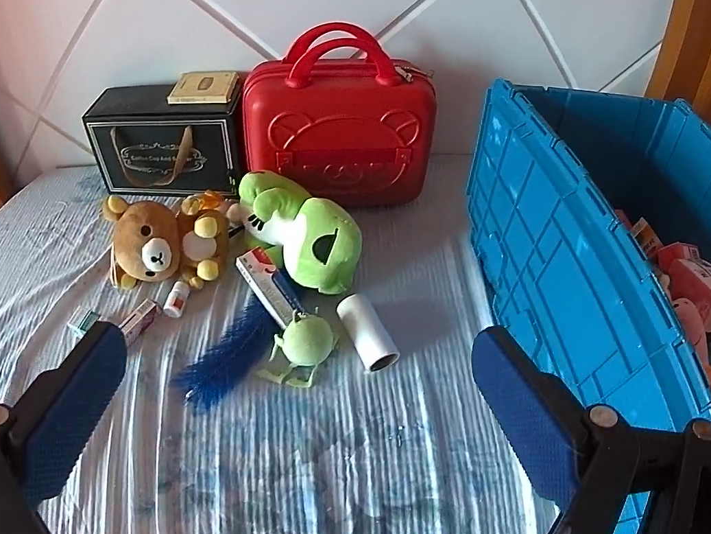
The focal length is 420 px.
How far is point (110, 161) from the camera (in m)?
0.72
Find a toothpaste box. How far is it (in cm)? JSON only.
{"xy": [273, 286], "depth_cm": 56.3}
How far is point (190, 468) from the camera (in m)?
0.42
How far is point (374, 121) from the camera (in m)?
0.60
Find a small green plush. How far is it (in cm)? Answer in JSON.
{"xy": [304, 341], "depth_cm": 49.8}
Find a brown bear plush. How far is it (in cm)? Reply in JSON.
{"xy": [159, 246], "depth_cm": 55.8}
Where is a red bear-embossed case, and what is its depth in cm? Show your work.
Pixel: (339, 142)
Edge pixels: (245, 75), (431, 148)
Span in the image = √((431 - 245)² + (148 - 75)²) = 200 px
Real span ≈ 31.2 cm
Depth = focal length · real span / span in the image = 420 · 31.2 / 200 = 65.5 cm
